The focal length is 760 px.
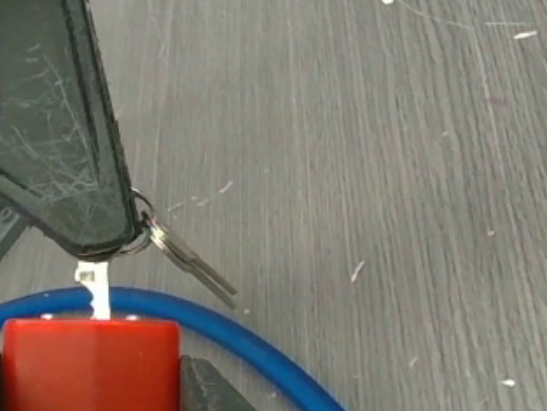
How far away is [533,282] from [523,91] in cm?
8.9

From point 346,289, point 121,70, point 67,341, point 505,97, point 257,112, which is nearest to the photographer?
point 67,341

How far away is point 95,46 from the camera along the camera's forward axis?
0.15m

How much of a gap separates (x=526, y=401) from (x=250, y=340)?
105 mm

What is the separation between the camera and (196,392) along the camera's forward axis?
0.12 m

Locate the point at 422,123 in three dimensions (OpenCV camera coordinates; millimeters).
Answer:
(61, -35, 355)

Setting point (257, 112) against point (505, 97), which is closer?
point (505, 97)

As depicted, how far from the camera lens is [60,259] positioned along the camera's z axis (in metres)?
0.42

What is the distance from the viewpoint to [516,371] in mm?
269

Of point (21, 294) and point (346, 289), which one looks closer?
point (346, 289)

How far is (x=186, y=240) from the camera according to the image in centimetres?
38.0

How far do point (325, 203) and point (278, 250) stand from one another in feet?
0.10

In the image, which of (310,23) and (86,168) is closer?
(86,168)

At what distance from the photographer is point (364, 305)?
0.31 m

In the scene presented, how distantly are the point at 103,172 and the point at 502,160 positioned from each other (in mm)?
212

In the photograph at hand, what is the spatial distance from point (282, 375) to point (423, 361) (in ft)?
0.17

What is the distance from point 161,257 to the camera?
1.256 ft

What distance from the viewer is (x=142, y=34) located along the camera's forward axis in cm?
52.1

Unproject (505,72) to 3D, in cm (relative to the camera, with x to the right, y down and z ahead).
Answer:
(9.3, -5.4, 34.9)

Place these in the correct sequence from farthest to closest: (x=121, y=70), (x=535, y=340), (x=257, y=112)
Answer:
(x=121, y=70) > (x=257, y=112) > (x=535, y=340)

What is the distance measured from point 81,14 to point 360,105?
0.24 metres

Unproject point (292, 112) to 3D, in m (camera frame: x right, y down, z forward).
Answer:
(0.007, -0.046, 0.399)

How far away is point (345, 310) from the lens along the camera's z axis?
31.4 cm
